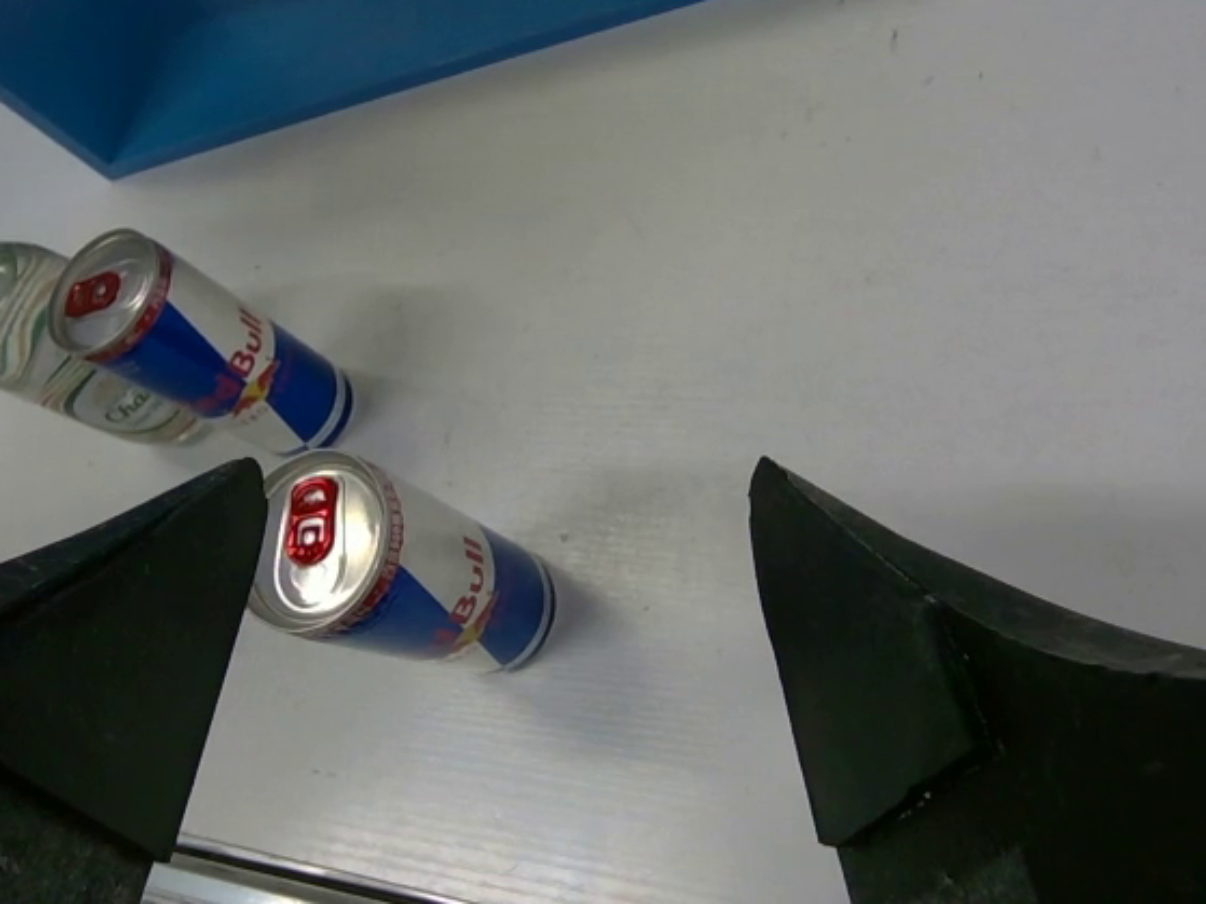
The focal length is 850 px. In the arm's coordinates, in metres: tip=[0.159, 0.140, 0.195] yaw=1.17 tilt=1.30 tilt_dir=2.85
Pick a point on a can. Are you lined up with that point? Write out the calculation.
Can: at (134, 309)
Where the gripper would land if lowered straight down: (717, 623)
Offset right in the picture: about -0.173 m
Offset up in the picture: about 0.100 m
Picture right, in the arm's axes = (cos(yaw), sin(yaw)) = (cos(1.17), sin(1.17)) = (0.390, 0.921)
Picture up, in the arm's axes = (-sin(yaw), cos(yaw)) = (-0.921, 0.390)
Move = offset right * picture right + offset up * picture up = -0.173 * (0.390, 0.921) + 0.100 * (-0.921, 0.390) = (-0.160, -0.120) m
Target = tip + move = (0.159, 0.140) + (-0.160, -0.120) = (-0.001, 0.020) m
Length of the move = sqrt((-0.160)^2 + (-0.120)^2) = 0.200 m
Lined up (within 0.02 m)? 0.200 >= 0.02, so no
